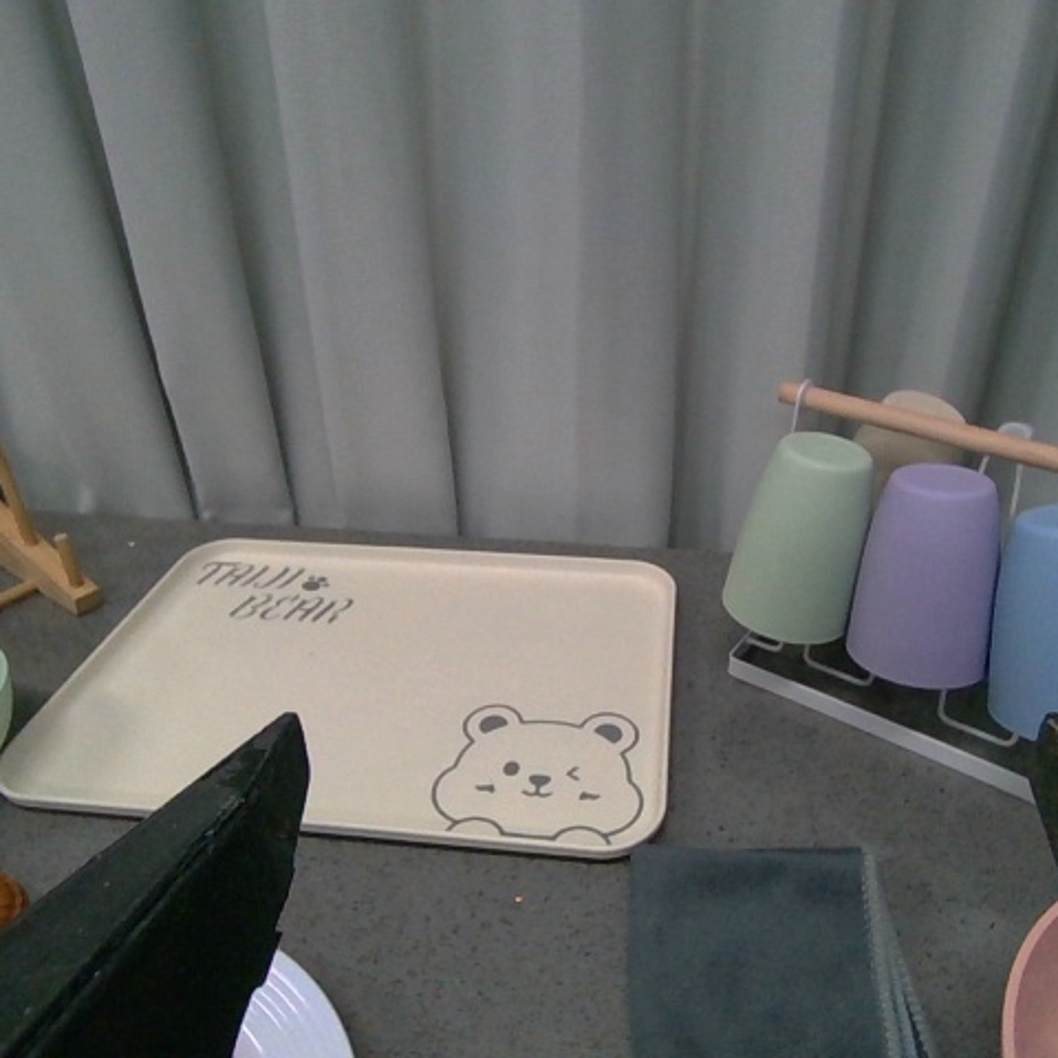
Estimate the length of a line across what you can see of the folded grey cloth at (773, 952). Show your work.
Real size ≈ 11.9 cm
Opposite edges: (629, 952), (900, 952)
Size in the image = 900 - 629 = 271 px
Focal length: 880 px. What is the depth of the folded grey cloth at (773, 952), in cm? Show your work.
Depth = focal length · real size / size in the image = 880 · 11.9 / 271 = 38.6 cm
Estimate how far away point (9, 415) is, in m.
0.713
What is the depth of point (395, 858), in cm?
44.2
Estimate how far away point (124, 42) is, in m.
0.544
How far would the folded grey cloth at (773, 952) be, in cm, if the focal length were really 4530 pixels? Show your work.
Depth = focal length · real size / size in the image = 4530 · 11.9 / 271 = 198.9 cm
